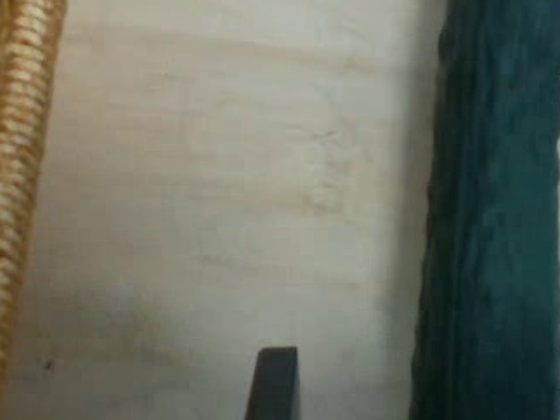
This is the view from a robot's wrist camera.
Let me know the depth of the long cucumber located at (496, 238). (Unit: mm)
266

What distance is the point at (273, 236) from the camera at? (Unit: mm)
298

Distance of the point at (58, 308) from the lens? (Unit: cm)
29.0

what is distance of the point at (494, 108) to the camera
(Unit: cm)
28.0

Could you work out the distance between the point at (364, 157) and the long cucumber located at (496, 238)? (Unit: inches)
2.2

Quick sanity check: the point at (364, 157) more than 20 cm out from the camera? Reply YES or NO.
YES

